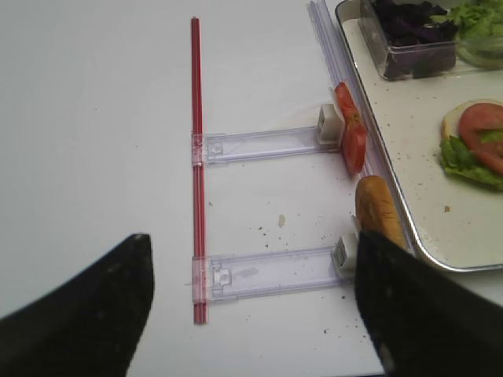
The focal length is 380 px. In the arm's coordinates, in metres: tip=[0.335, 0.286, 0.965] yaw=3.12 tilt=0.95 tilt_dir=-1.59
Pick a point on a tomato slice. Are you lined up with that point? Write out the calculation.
Tomato slice: pixel (355, 133)
Spot straight below the gripper: (254, 356)
Offset right in the picture ≈ 0.093 m
Offset up in the picture ≈ 0.173 m
Picture right, in the arm's axes = (cos(yaw), sin(yaw)) = (cos(3.12), sin(3.12)) = (-1.000, 0.022)
Picture up, in the arm's axes = (-sin(yaw), cos(yaw)) = (-0.022, -1.000)
Move = offset right × picture right + offset up × picture up = 0.093 × (-1.000, 0.022) + 0.173 × (-0.022, -1.000) = (-0.097, -0.171) m
Goal = tip + move = (0.335, 0.286) + (-0.097, -0.171) = (0.238, 0.115) m
Distance to move = √((-0.097)² + (-0.171)²) = 0.197 m
Lined up (within 0.02 m)? 0.197 ≥ 0.02, so no
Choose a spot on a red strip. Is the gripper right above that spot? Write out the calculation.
Red strip: pixel (198, 170)
Spot straight below the gripper: (254, 356)
Offset right in the picture ≈ -0.055 m
Offset up in the picture ≈ 0.173 m
Picture right, in the arm's axes = (cos(yaw), sin(yaw)) = (cos(3.12), sin(3.12)) = (-1.000, 0.022)
Picture up, in the arm's axes = (-sin(yaw), cos(yaw)) = (-0.022, -1.000)
Move = offset right × picture right + offset up × picture up = -0.055 × (-1.000, 0.022) + 0.173 × (-0.022, -1.000) = (0.051, -0.174) m
Goal = tip + move = (0.335, 0.286) + (0.051, -0.174) = (0.386, 0.112) m
Distance to move = √(0.051² + (-0.174)²) = 0.181 m
Lined up (within 0.02 m)? 0.181 ≥ 0.02, so no
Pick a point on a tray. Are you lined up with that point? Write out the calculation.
Tray: pixel (451, 215)
Spot straight below the gripper: (254, 356)
Offset right in the picture ≈ 0.181 m
Offset up in the picture ≈ 0.114 m
Picture right, in the arm's axes = (cos(yaw), sin(yaw)) = (cos(3.12), sin(3.12)) = (-1.000, 0.022)
Picture up, in the arm's axes = (-sin(yaw), cos(yaw)) = (-0.022, -1.000)
Move = offset right × picture right + offset up × picture up = 0.181 × (-1.000, 0.022) + 0.114 × (-0.022, -1.000) = (-0.184, -0.110) m
Goal = tip + move = (0.335, 0.286) + (-0.184, -0.110) = (0.151, 0.176) m
Distance to move = √((-0.184)² + (-0.110)²) = 0.214 m
Lined up (within 0.02 m)? 0.214 ≥ 0.02, so no
